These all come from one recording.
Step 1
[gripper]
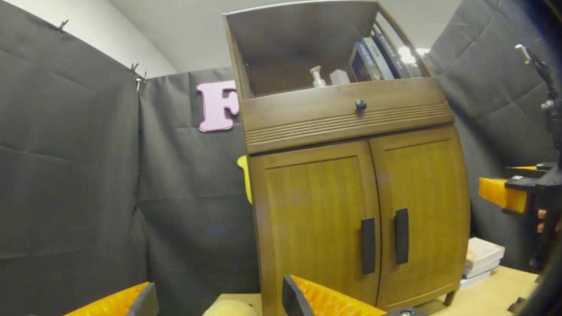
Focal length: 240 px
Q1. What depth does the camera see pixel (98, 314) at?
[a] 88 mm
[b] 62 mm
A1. b

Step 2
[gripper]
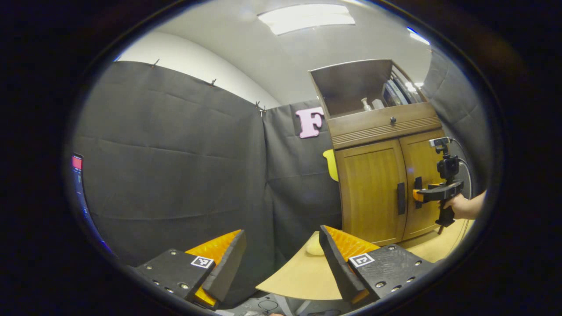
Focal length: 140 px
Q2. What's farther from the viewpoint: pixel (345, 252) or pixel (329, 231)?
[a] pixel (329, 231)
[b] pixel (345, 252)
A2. a

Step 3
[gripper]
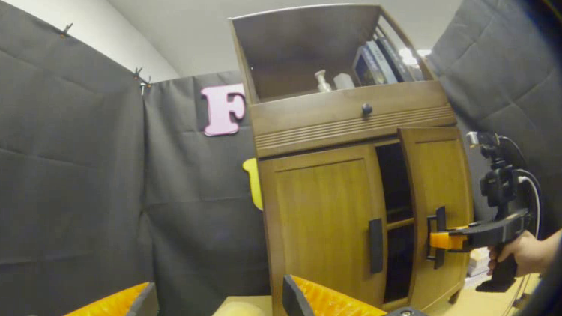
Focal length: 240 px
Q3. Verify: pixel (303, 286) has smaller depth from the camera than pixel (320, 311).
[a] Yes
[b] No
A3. b

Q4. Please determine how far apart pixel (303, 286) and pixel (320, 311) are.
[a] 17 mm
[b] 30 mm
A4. b

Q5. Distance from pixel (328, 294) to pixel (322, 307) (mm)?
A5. 13 mm

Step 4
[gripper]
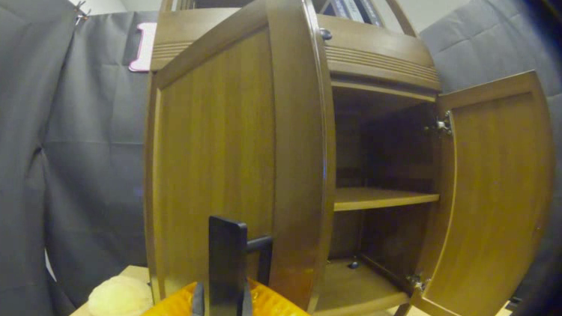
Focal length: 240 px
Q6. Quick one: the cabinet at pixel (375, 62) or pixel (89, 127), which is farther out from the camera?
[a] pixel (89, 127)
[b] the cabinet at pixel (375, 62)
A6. a

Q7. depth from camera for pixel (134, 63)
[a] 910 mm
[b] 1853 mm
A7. a

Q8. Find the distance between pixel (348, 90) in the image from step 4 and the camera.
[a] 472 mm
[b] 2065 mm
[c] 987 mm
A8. a

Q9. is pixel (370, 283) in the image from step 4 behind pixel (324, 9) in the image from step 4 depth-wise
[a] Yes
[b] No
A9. b

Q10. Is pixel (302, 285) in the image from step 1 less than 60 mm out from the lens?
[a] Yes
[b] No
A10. b

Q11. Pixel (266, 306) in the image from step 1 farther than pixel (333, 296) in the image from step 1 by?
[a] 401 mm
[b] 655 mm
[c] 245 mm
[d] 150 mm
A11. c

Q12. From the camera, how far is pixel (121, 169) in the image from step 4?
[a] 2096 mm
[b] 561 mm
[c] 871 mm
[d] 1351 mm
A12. c

